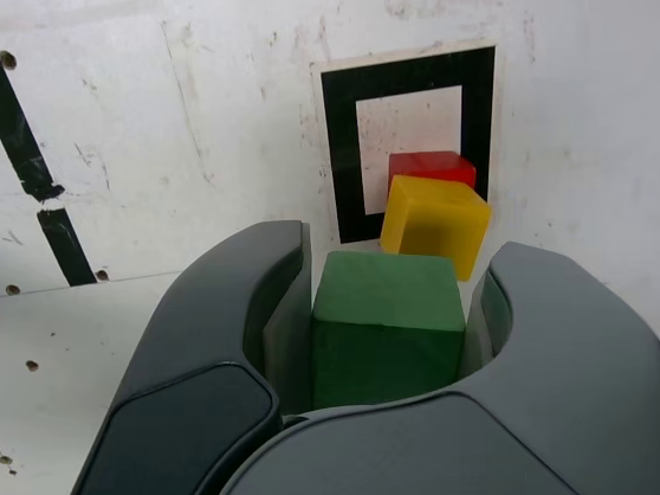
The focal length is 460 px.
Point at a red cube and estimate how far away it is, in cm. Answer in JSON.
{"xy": [432, 169], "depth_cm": 24.6}
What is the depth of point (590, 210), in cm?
30.1
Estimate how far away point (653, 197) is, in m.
0.30
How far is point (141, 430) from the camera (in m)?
0.07
